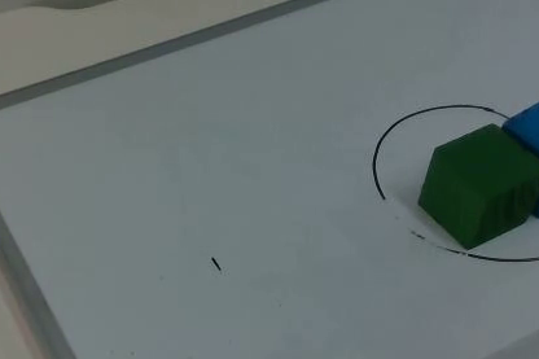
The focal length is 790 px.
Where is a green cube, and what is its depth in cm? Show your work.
Location: (485, 183)
Endpoints: (442, 146), (522, 222)
Apparent size = sqrt((522 - 442)^2 + (222 - 146)^2) = 110 px
Real size ≈ 7.3 cm
Depth = focal length * real size / apparent size = 790 * 7.3 / 110 = 52.4 cm
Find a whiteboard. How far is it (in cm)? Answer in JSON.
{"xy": [245, 302], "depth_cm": 48.7}
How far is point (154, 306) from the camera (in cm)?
48.8
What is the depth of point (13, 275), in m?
0.510
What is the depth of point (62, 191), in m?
0.558
